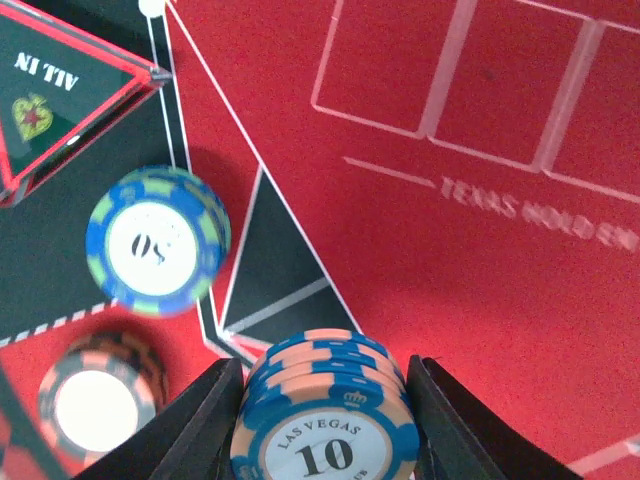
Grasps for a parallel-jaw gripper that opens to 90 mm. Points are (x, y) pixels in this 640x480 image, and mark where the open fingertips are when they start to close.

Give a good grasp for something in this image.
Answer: [[128, 135], [211, 328]]

